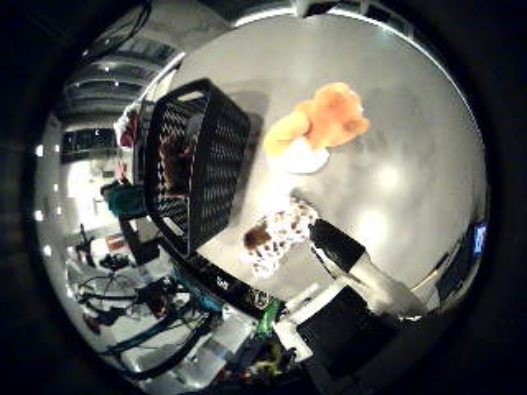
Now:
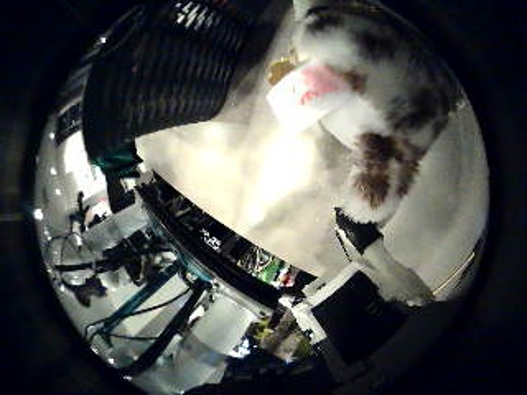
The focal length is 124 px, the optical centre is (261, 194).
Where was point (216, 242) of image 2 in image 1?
[226, 284]
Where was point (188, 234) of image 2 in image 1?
[206, 280]
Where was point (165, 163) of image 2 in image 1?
hidden
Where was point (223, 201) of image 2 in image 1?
[229, 263]
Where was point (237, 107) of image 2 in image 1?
[233, 228]
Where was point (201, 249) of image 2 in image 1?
[216, 288]
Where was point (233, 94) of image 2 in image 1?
[231, 222]
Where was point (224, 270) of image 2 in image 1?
[231, 300]
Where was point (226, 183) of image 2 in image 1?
[231, 255]
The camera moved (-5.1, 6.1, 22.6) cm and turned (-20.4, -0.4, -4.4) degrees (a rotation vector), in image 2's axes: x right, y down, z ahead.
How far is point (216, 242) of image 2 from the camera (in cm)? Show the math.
Same point in image 1: (226, 284)
Lens distortion: too large to triangulate
Estimated depth ≈ 24.2 cm
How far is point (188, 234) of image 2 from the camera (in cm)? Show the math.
Same point in image 1: (206, 280)
Lens distortion: too large to triangulate
Estimated depth ≈ 28.0 cm
